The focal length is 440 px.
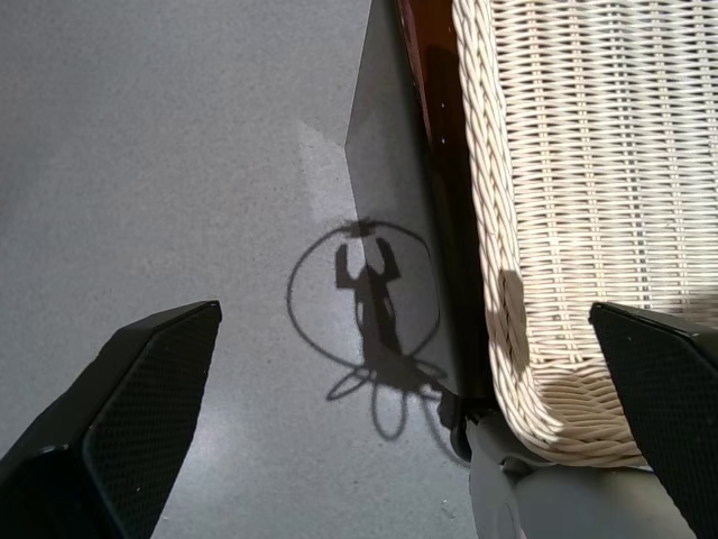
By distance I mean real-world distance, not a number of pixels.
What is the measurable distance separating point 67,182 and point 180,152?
0.550ft

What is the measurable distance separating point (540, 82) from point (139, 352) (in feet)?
0.808

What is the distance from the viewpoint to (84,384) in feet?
0.237

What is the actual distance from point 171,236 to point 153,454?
1.844 feet

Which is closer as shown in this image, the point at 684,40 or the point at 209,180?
the point at 684,40

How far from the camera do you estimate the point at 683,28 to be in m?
0.243

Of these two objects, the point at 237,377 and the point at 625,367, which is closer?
the point at 625,367

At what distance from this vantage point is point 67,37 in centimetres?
60.4

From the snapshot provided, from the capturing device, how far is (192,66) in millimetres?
589

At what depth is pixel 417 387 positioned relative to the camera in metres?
0.578

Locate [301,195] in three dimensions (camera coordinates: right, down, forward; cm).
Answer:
(-7.3, -10.2, 58.3)

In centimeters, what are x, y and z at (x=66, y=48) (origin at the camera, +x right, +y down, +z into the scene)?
(-40.2, -31.1, 60.4)

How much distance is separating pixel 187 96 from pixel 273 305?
1.003 feet

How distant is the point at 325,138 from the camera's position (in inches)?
22.75

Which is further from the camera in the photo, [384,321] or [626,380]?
[384,321]

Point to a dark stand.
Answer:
(433,136)

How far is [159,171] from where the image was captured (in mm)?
594

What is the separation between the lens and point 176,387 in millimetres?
88
